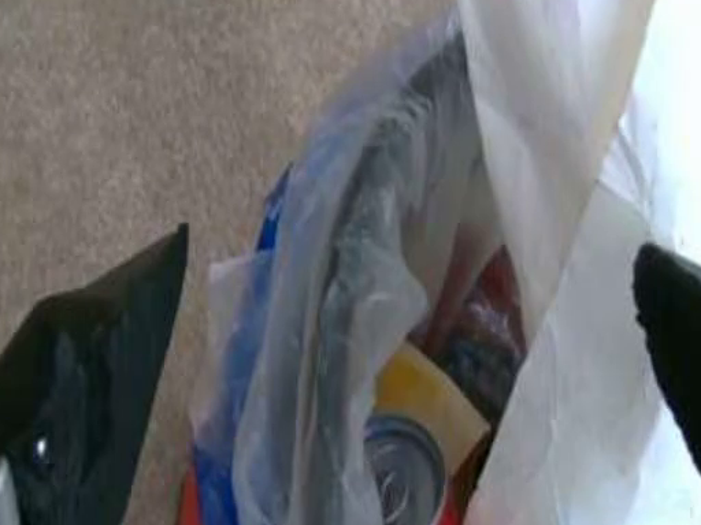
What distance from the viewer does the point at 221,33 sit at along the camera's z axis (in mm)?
473

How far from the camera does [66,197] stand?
40.1 cm

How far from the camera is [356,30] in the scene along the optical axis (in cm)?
53.6

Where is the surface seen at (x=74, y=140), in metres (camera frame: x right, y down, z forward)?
(-0.167, -0.056, 0.410)

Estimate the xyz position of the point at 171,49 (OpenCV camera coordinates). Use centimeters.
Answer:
(-11.9, -10.7, 45.2)

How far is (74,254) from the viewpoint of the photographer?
0.396m

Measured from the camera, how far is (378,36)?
1.787 feet

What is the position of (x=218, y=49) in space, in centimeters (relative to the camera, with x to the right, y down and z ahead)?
(-9.1, -11.1, 46.9)

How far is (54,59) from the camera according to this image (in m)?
0.415

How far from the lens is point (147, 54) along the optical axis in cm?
44.3

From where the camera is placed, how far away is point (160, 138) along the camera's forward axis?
435 mm

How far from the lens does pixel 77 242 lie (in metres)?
0.398
